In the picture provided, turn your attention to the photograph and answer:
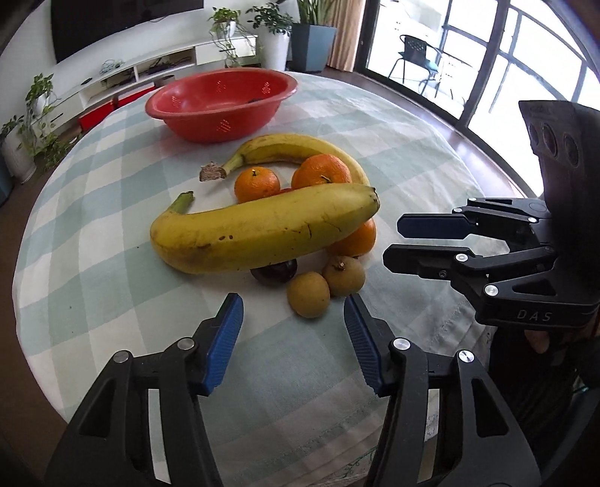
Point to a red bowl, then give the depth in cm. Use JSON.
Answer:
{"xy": [221, 101], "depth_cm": 30.2}

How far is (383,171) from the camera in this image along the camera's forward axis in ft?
0.78

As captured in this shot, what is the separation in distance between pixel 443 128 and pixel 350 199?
2.11m

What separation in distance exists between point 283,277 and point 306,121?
0.23 metres

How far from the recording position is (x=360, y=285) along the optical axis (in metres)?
0.14

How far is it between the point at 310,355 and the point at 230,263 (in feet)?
0.24

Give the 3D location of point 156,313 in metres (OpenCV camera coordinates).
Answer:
(-0.093, 0.051, 0.132)

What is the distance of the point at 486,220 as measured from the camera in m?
0.12

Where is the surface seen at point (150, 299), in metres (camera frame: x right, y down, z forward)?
(-0.101, 0.043, 0.137)

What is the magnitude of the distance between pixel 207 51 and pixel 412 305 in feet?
6.66

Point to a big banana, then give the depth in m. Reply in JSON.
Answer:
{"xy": [259, 229], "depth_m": 0.113}

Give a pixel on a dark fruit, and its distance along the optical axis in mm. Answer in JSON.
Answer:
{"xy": [275, 271], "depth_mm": 141}

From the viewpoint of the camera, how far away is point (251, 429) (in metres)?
0.10

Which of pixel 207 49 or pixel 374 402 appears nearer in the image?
pixel 374 402

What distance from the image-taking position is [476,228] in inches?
4.91

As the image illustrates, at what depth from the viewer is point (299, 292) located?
13.3 cm

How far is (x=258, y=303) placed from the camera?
0.477 ft

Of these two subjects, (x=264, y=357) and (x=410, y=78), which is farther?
(x=410, y=78)

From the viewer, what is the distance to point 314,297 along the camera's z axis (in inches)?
5.15

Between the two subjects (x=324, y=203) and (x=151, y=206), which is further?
(x=151, y=206)
